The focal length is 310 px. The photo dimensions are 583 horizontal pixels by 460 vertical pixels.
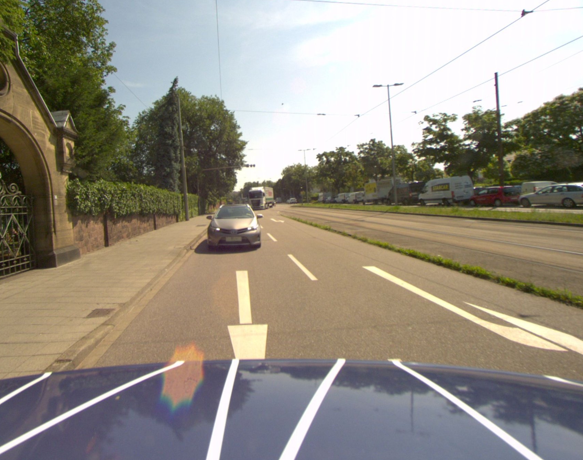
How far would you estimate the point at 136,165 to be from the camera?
3411 cm

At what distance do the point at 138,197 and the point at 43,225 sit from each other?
266 inches

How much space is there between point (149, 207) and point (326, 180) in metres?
61.3

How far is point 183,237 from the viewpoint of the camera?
14048 millimetres

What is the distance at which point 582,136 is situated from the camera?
46.3 metres

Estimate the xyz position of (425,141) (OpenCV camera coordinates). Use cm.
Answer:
(1363, -960, 3580)

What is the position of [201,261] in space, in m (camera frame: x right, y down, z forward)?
(-2.67, 0.90, 8.81)

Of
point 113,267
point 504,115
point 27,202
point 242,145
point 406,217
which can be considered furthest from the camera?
point 242,145

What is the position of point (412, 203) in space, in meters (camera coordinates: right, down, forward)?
(13.03, -3.23, 38.26)

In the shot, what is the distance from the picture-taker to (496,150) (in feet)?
101

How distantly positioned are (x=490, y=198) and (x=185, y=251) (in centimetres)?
2520

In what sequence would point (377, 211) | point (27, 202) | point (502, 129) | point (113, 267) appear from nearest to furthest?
point (27, 202), point (113, 267), point (377, 211), point (502, 129)

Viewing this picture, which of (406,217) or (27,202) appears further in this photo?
(406,217)

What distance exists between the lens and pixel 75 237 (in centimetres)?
823

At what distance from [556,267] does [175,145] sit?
29.4 meters

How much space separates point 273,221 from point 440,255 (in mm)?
15893

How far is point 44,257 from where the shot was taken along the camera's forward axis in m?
6.68

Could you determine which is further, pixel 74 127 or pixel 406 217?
pixel 406 217

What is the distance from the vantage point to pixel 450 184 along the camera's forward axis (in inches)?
1205

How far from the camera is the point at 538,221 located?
542 inches

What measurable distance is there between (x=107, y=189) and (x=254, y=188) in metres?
44.1

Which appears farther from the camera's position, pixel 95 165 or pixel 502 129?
pixel 502 129

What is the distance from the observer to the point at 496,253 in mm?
9162
